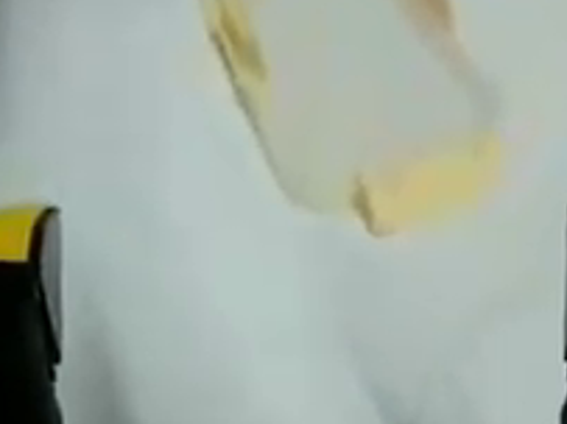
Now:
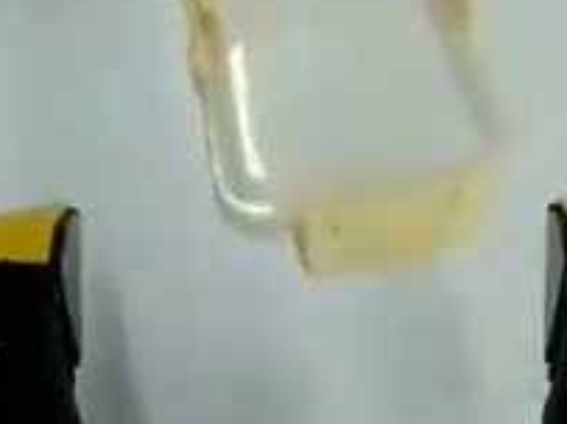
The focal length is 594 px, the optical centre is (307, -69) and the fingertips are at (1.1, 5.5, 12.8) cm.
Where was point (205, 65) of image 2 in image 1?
[251, 85]
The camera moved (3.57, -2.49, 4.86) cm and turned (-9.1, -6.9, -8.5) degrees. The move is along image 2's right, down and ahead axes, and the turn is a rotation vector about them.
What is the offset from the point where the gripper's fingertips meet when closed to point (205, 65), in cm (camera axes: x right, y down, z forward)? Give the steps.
In image 1: (251, 85)
Lens distortion: small
Corrected for the turn = (251, 85) rotated by (9.1, 6.9, 8.5) degrees = (309, -17)
Shift in x = 309 − 205 = 104 px
Pixels from centre = 309 − 307 = 2 px
Depth = (focal length × move right − pixels from centre × move ahead) / shift = (594 × 3.57 − 2 × 4.86) / 104 = (2120.58 − 9.72) / 104 = 2110.86 / 104 = 20.3 cm
Right of the camera ≈ -3.6 cm
Down from the camera ≈ 4.7 cm
From the fingertips = (right, down, depth) − fingertips = (-3.6, 4.7, 20.3) − (1.1, 5.5, 12.8) = (-4.7, -0.8, 7.5) cm
Between the fingers? no
